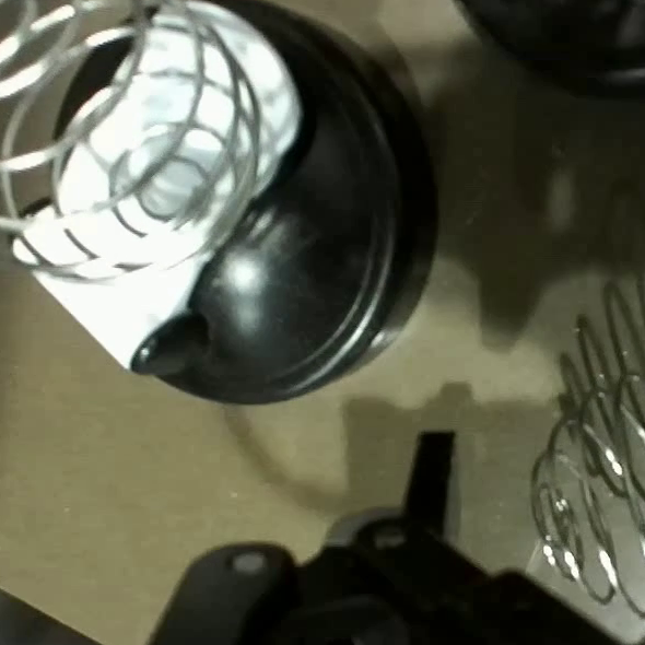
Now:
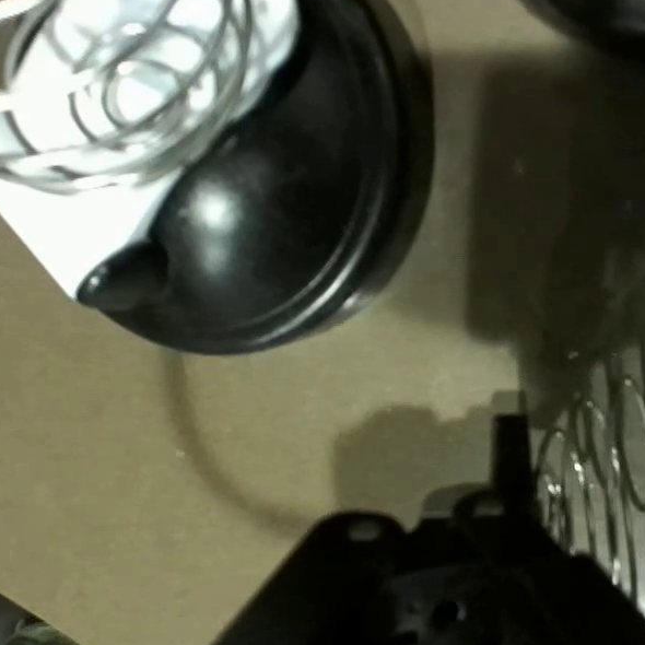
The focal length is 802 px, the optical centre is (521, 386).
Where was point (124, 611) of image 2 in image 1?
hidden
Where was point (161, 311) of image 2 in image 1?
[206, 371]
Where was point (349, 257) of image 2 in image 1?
[368, 303]
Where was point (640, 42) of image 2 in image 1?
[611, 86]
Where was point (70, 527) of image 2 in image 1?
[143, 570]
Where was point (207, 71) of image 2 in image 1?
[226, 167]
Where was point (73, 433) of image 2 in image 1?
[138, 484]
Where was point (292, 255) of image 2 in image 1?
[317, 309]
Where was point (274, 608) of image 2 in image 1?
on the gripper
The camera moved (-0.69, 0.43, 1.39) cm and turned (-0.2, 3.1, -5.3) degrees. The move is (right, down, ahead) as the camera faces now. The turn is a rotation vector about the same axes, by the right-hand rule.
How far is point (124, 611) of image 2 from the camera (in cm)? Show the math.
Same point in image 1: hidden, so can't triangulate
Depth by eye ≈ 22.6 cm
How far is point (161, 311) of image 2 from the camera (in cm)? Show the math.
Same point in image 1: (206, 371)
Lens distortion: small
With the camera's turn undone = (206, 371) rotated by (0.2, -3.1, 5.3) degrees = (158, 336)
Disparity in y = 336 - 311 = 25 px
Pixels from centre = 336 - 386 = -50 px
Depth = (focal length * move down - pixels from centre * move ahead) / disparity = (802 * 0.43 - (-50) * 1.39) / 25 = (344.86 - (-69.5)) / 25 = 414.36 / 25 = 16.6 cm
